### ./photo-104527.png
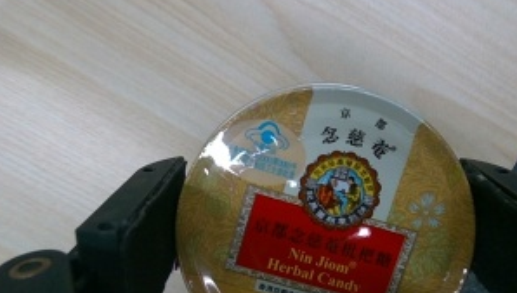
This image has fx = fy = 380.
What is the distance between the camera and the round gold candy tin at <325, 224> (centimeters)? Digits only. 8.1
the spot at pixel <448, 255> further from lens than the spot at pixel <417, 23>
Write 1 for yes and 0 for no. 0
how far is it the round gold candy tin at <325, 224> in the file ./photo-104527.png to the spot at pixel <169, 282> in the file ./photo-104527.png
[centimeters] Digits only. 10.7
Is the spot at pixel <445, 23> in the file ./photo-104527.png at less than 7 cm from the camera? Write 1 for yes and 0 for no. 0
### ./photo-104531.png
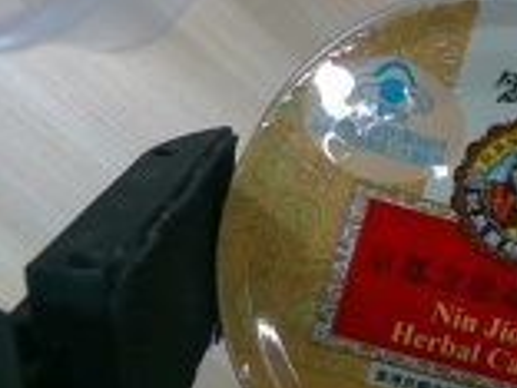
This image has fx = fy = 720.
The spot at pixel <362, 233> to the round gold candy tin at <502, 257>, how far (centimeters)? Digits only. 1.6
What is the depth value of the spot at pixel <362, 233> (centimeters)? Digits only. 8.2
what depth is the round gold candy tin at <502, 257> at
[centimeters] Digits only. 7.9
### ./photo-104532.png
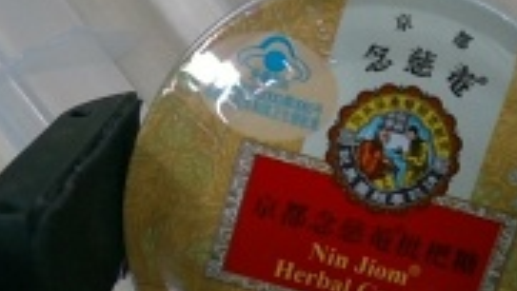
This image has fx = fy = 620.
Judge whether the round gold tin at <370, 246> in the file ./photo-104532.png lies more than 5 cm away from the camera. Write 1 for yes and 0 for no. 1
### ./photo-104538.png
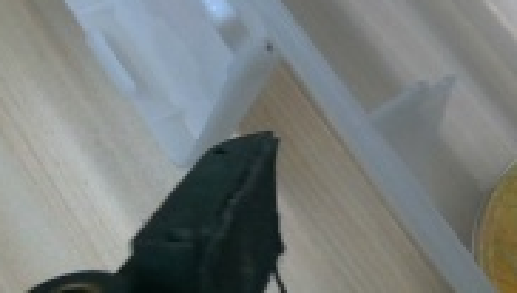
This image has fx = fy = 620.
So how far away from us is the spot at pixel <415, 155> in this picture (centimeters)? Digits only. 19.6
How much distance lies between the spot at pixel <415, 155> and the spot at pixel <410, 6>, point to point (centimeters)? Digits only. 5.2
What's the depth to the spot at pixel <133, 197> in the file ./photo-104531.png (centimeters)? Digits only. 8.3
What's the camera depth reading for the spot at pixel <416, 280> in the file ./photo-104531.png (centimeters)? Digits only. 8.1
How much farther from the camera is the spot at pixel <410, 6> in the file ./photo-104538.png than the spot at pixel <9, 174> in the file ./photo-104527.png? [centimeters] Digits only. 4.1
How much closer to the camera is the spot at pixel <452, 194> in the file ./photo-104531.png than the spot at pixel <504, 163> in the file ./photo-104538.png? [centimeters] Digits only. 11.0
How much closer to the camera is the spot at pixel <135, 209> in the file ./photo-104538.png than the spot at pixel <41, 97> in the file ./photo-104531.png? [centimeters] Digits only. 5.0
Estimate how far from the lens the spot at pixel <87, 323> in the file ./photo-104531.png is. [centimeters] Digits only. 7.1
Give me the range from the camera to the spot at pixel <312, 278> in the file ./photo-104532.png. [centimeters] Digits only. 8.5
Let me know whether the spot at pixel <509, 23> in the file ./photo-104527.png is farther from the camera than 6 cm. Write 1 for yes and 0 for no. 1
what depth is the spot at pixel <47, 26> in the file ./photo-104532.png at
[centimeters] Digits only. 23.2
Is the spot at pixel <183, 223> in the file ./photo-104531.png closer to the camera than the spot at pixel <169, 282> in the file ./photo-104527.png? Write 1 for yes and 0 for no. 1
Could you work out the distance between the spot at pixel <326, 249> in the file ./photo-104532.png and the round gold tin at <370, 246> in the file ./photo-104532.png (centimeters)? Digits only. 0.6
